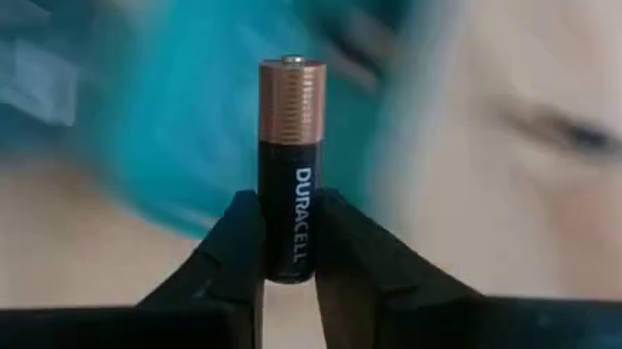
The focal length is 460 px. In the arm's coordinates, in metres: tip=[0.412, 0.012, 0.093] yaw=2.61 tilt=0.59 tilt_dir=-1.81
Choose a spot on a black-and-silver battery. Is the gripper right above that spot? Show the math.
Black-and-silver battery: pixel (294, 75)
Spot straight below the gripper: (288, 212)
Offset right in the image: about 0.004 m
Offset up in the image: about 0.024 m
Image right, in the arm's axes = (cos(yaw), sin(yaw)) = (cos(2.61), sin(2.61)) = (-0.862, 0.507)
Image up, in the arm's axes = (-sin(yaw), cos(yaw)) = (-0.507, -0.862)
Move = offset right * image right + offset up * image up = 0.004 * (-0.862, 0.507) + 0.024 * (-0.507, -0.862) = (-0.016, -0.019) m
Goal = tip + move = (0.412, 0.012) + (-0.016, -0.019) = (0.396, -0.007) m
Distance to move = sqrt((-0.016)^2 + (-0.019)^2) = 0.025 m
Lined up (within 0.02 m)? 0.025 >= 0.02, so no
